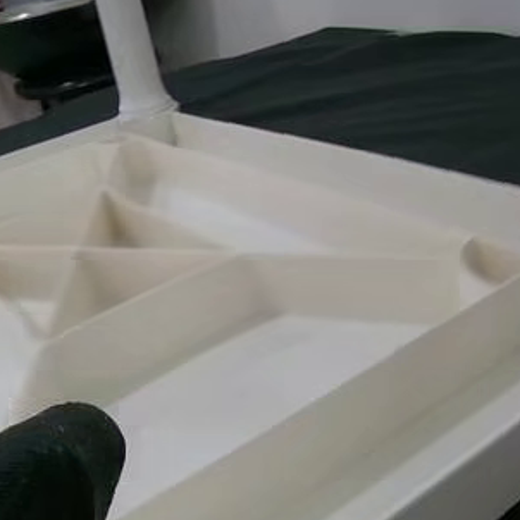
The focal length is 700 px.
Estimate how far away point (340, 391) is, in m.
0.172
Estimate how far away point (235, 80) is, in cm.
80.2
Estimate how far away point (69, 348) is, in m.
0.237
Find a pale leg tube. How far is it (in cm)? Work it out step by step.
Location: (143, 100)
Endpoints: (102, 27), (145, 17)
Size in the image = √((145 − 102)² + (27 − 17)²) = 44 px
True size ≈ 3.3 cm
Distance = focal length × true size ÷ size in the image = 700 × 3.3 ÷ 44 = 52.5 cm
